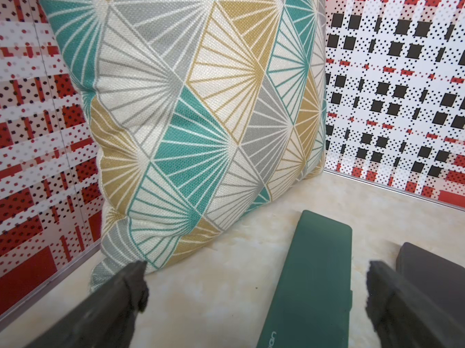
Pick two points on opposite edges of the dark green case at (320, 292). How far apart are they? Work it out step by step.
Physical span ~ 7.1 cm
Endpoints: (279, 279), (351, 303)
Span in the image = sqrt((351 - 279)**2 + (303 - 279)**2) = 76 px
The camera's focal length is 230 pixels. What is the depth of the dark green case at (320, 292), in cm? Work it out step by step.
Distance = focal length * physical span / span in the image = 230 * 7.1 / 76 = 21.5 cm
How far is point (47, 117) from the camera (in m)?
0.242
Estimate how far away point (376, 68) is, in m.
0.436
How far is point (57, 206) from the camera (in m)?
0.272
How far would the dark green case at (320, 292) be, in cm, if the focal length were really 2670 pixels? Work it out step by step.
Distance = focal length * physical span / span in the image = 2670 * 7.1 / 76 = 249.4 cm
